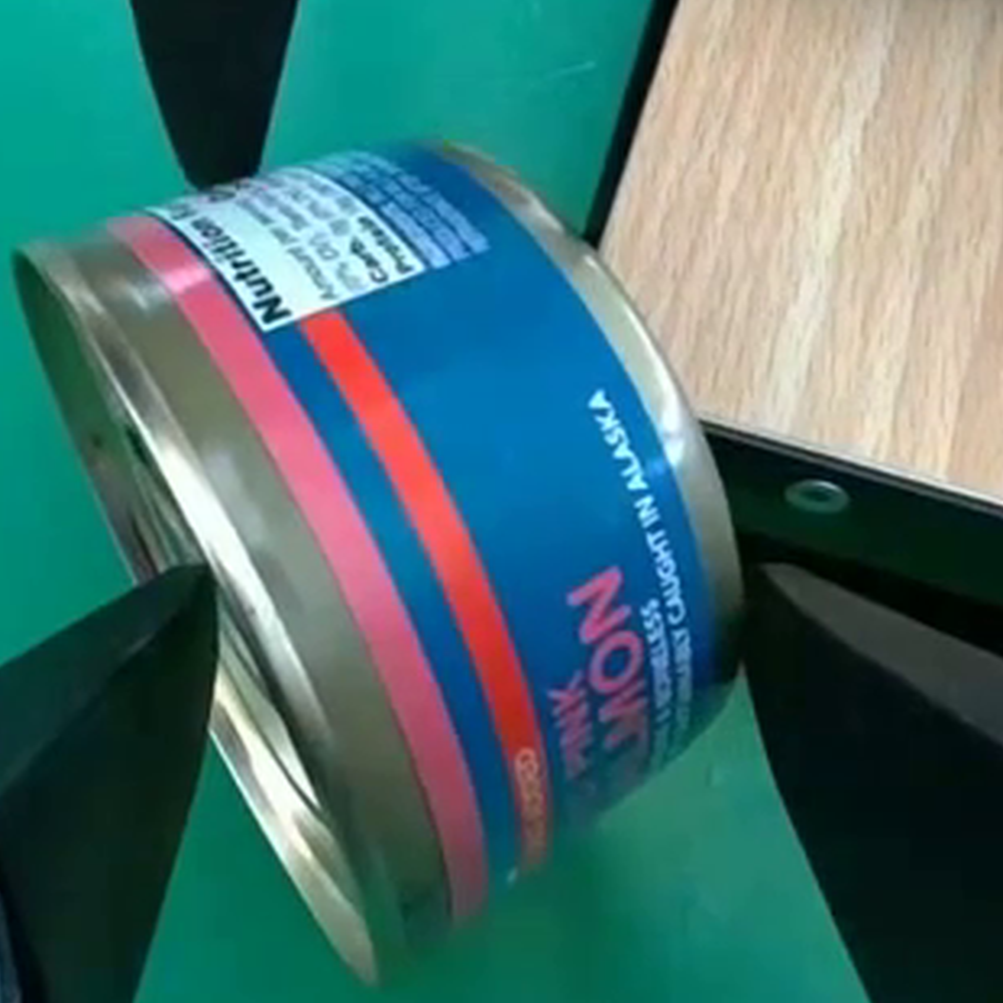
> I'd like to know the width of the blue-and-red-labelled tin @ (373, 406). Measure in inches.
1.8 inches
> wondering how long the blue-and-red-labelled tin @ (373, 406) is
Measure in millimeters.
69 millimeters
